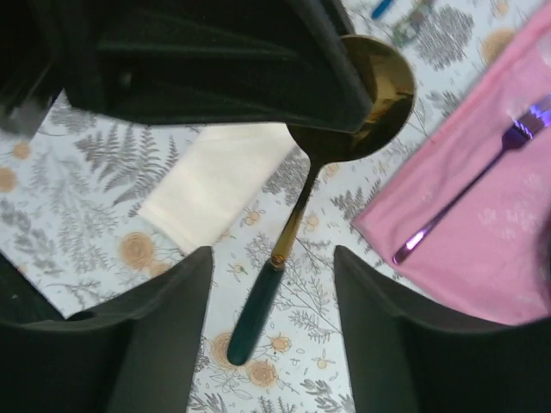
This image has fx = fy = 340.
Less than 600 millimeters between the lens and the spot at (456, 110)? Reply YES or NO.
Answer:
YES
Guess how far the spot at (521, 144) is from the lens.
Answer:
32.6 centimeters
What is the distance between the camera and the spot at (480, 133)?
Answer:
32.3 centimeters
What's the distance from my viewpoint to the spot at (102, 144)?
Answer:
36.7 centimeters
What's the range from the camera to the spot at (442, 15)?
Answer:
33.4 centimeters
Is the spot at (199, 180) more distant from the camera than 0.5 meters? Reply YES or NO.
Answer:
NO
